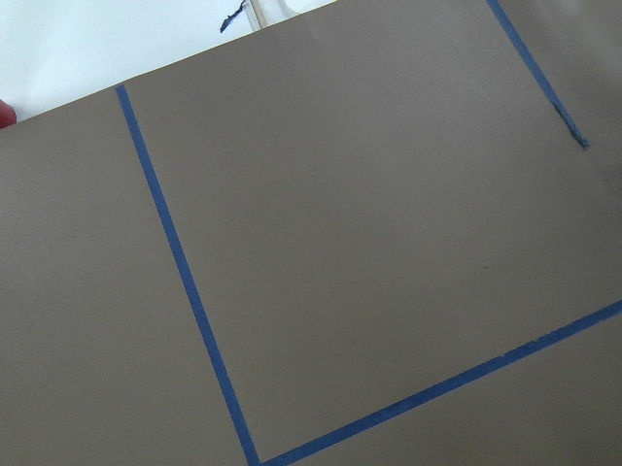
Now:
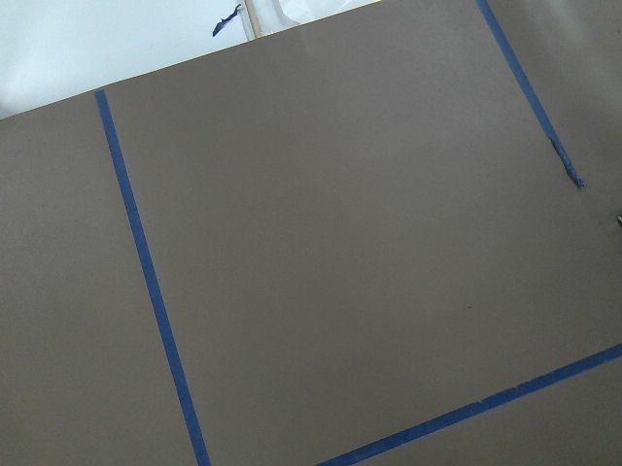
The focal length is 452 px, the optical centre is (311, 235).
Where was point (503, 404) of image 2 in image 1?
[525, 356]
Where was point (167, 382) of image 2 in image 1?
[203, 354]
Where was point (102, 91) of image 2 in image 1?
[122, 86]
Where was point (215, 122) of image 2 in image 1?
[231, 109]
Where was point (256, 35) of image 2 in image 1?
[261, 26]
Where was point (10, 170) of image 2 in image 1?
[40, 166]
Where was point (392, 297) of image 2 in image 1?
[411, 262]
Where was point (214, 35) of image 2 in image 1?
[221, 31]
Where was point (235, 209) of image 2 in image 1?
[256, 189]
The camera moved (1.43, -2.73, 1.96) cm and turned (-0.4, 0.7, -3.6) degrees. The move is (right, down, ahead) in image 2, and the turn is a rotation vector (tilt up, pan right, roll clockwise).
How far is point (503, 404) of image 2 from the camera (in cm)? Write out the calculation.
In image 1: (525, 356)
Lens distortion: small
Corrected for the turn = (525, 356) rotated by (0.4, -0.7, 3.6) degrees = (510, 365)
Shift in y = 365 - 404 = -39 px
Pixels from centre = 365 - 235 = 130 px
Depth = (focal length · move down - pixels from centre · move ahead) / shift = (452 · (-2.73) - 130 · 1.96) / (-39) = (-1233.96 - 254.8) / (-39) = -1488.76 / (-39) = 38.2 cm
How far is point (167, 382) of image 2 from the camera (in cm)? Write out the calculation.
In image 1: (203, 354)
Lens distortion: small
Corrected for the turn = (203, 354) rotated by (0.4, -0.7, 3.6) degrees = (190, 344)
Shift in y = 344 - 382 = -38 px
Pixels from centre = 344 - 235 = 109 px
Depth = (focal length · move down - pixels from centre · move ahead) / shift = (452 · (-2.73) - 109 · 1.96) / (-38) = (-1233.96 - 213.64) / (-38) = -1447.6 / (-38) = 38.1 cm
